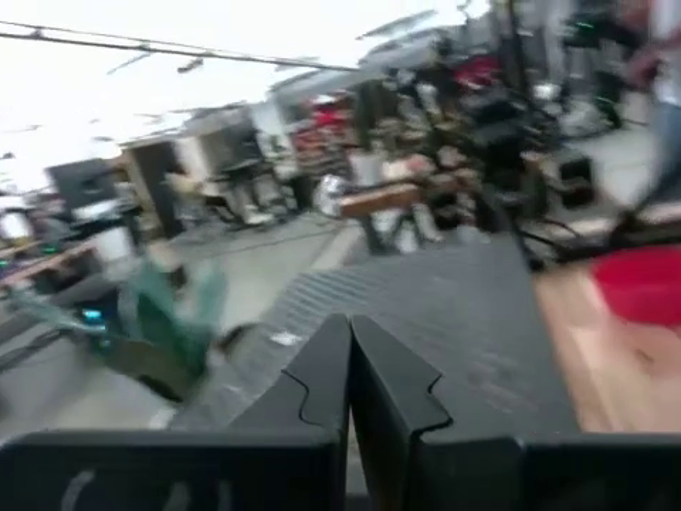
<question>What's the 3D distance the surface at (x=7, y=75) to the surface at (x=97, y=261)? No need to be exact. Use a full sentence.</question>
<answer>The 3D distance between the surface at (x=7, y=75) and the surface at (x=97, y=261) comes to 1.90 m.</answer>
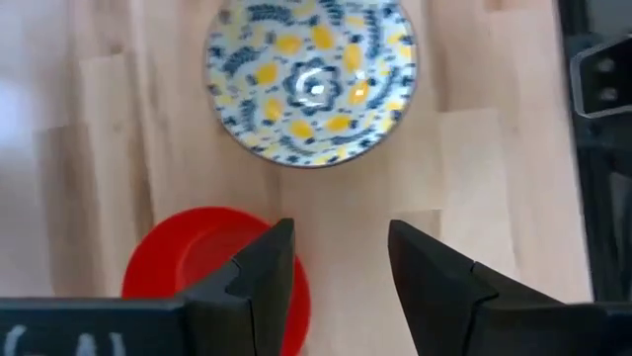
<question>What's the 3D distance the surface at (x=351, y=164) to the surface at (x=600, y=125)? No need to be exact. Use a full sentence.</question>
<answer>The 3D distance between the surface at (x=351, y=164) and the surface at (x=600, y=125) comes to 0.18 m.</answer>
